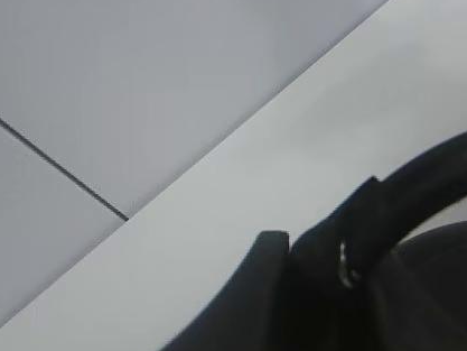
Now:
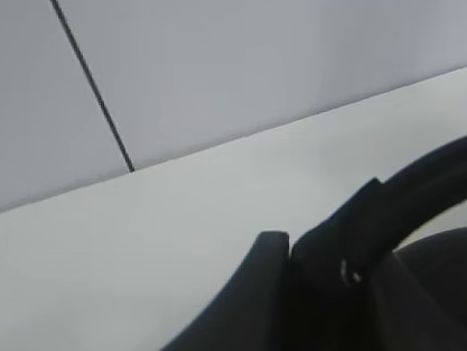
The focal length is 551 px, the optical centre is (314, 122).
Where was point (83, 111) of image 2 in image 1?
[49, 183]
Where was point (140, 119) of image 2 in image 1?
[110, 167]
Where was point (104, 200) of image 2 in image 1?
[111, 257]
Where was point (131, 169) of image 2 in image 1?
[125, 219]
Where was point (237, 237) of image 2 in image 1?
[243, 243]
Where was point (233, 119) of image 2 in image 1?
[202, 128]
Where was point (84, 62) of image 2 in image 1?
[25, 136]
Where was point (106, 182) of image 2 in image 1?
[108, 239]
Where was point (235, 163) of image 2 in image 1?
[221, 170]
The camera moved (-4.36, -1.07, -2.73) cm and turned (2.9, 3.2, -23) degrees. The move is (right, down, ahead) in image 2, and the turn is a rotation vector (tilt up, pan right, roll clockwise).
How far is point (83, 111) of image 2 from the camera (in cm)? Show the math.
Same point in image 1: (49, 183)
Lens distortion: small
With the camera's turn undone = (49, 183) rotated by (-2.9, -3.2, 23) degrees = (2, 94)
Disparity in x = 2 − 83 = -81 px
Pixels from centre = 2 − 314 = -312 px
Depth = (focal length × move right − pixels from centre × move ahead) / disparity = (551 × (-4.36) − (-312) × (-2.73)) / (-81) = (-2402.36 − 851.76) / (-81) = -3254.12 / (-81) = 40.2 cm
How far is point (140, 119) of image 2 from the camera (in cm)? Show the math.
Same point in image 1: (110, 167)
Lens distortion: small
With the camera's turn undone = (110, 167) rotated by (-2.9, -3.2, 23) degrees = (68, 104)
Disparity in x = 68 − 140 = -72 px
Pixels from centre = 68 − 314 = -246 px
Depth = (focal length × move right − pixels from centre × move ahead) / disparity = (551 × (-4.36) − (-246) × (-2.73)) / (-72) = (-2402.36 − 671.58) / (-72) = -3073.94 / (-72) = 42.7 cm
